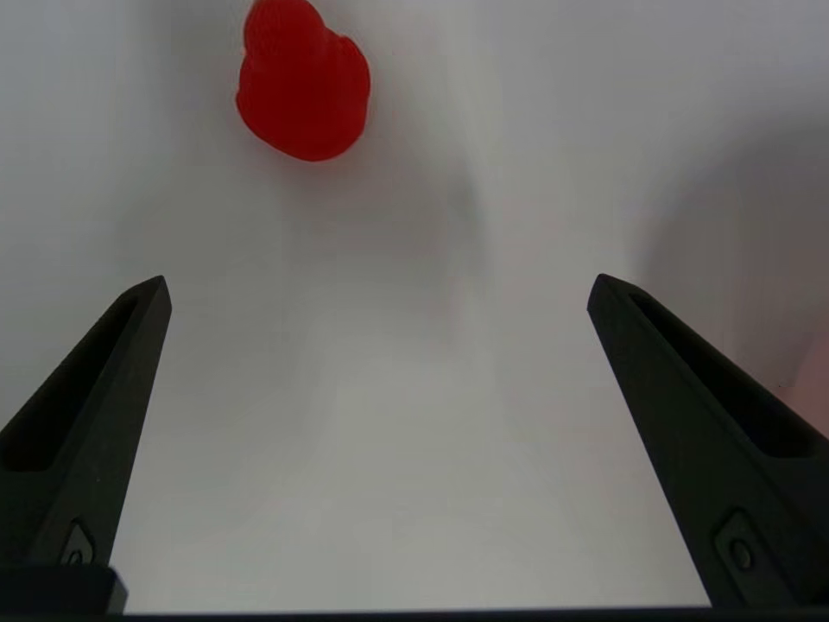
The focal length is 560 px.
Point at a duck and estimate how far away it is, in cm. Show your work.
Location: (303, 82)
Edges: (239, 73), (370, 88)
Size in the image = √((370 − 239)² + (88 − 73)²) = 132 px
Actual size ≈ 4.5 cm
Distance from the camera = focal length × actual size / size in the image = 560 × 4.5 / 132 = 19.1 cm
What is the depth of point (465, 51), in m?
0.212
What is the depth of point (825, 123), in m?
0.207
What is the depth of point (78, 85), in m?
0.214
